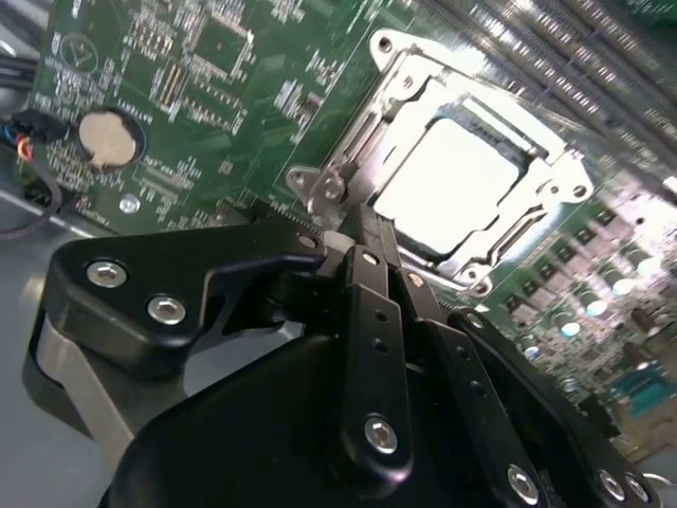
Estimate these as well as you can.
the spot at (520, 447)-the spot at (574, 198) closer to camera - the spot at (520, 447)
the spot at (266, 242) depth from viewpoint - 10.2 centimetres
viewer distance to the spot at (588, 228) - 17.2 centimetres
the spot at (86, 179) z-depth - 16.5 centimetres
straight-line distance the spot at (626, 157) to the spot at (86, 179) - 20.9 centimetres
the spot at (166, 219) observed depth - 17.4 centimetres
